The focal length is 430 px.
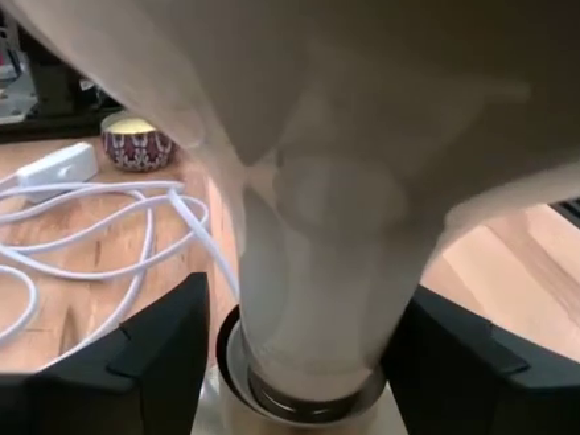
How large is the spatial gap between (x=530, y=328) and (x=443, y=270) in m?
0.051

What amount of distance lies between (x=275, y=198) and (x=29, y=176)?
0.305 meters

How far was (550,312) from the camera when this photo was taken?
22.4 centimetres

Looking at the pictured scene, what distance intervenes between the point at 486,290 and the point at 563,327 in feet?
0.121

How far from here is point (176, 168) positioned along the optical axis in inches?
13.78

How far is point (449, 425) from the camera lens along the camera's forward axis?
0.073 m

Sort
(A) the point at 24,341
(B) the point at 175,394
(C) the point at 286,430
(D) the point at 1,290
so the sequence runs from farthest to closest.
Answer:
(D) the point at 1,290 → (A) the point at 24,341 → (C) the point at 286,430 → (B) the point at 175,394

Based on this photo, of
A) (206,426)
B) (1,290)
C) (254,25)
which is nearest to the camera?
(254,25)

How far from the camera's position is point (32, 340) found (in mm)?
198

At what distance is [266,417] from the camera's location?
0.092m

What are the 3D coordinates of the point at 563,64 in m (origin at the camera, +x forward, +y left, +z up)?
(0.046, -0.028, 0.016)

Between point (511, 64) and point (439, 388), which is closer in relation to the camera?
point (511, 64)

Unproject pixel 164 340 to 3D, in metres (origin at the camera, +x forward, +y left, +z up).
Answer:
(0.066, 0.020, -0.019)

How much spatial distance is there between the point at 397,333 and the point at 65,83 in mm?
387

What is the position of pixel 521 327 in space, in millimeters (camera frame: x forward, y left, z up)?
(216, -111, -53)

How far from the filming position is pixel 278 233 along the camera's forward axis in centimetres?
6.4

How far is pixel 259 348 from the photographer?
0.086m

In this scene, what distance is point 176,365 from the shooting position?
2.78 inches

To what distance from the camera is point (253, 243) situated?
0.069 m

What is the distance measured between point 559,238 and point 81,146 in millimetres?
342

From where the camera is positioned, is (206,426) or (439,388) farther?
(206,426)

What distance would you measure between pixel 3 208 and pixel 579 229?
39.3 centimetres
